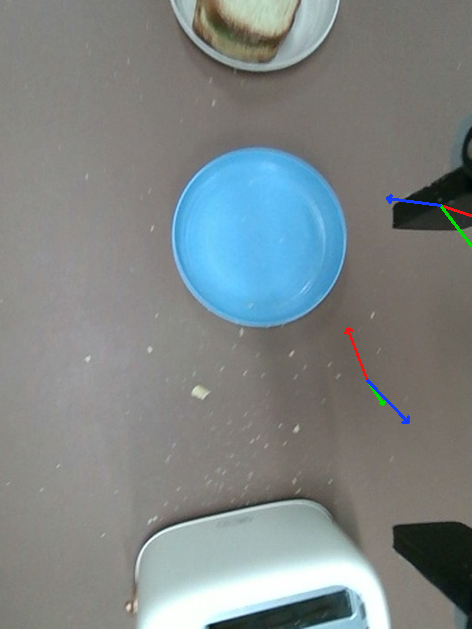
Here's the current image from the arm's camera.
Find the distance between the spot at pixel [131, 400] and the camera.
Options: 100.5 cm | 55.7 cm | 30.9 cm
55.7 cm
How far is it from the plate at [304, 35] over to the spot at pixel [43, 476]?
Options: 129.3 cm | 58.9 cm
58.9 cm
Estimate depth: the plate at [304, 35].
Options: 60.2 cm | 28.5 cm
60.2 cm
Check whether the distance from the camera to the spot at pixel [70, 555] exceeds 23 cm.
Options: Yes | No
Yes
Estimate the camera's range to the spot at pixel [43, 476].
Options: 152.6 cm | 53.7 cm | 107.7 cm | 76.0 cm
53.7 cm
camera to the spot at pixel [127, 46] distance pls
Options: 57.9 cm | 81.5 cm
57.9 cm
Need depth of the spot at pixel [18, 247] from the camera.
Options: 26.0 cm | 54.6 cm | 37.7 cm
54.6 cm
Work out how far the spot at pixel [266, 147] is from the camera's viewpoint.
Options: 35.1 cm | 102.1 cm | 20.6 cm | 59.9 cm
59.9 cm
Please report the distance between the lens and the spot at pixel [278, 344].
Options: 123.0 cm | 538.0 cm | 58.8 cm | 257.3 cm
58.8 cm
